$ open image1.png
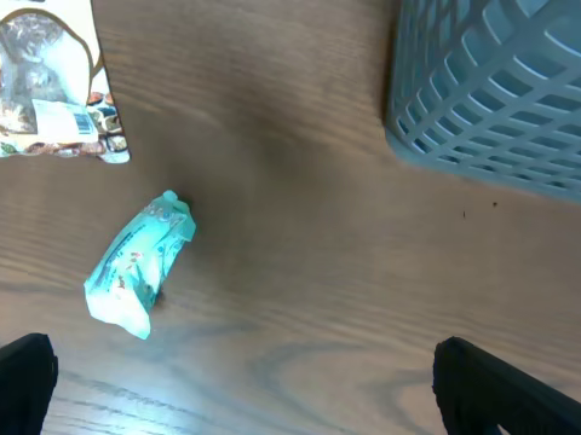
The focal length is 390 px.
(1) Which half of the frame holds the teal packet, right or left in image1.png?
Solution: left
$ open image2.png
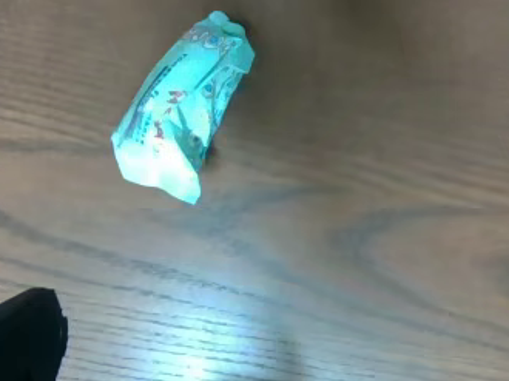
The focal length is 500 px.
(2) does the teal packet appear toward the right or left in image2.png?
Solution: left
